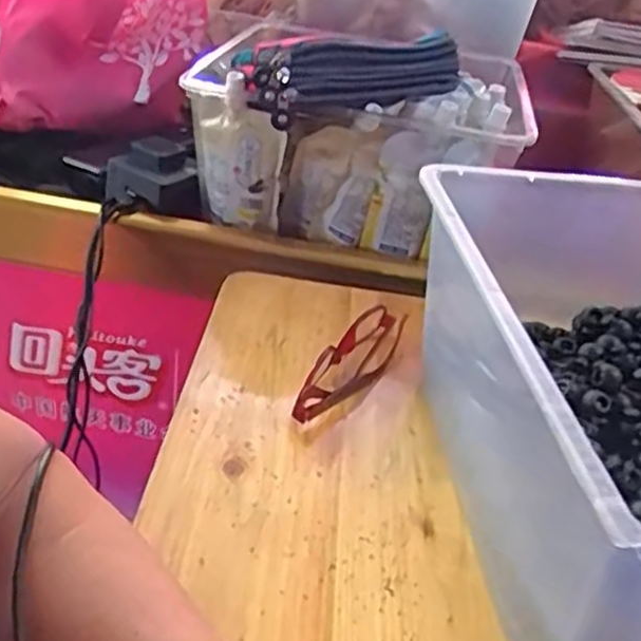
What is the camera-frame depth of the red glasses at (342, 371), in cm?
50.3
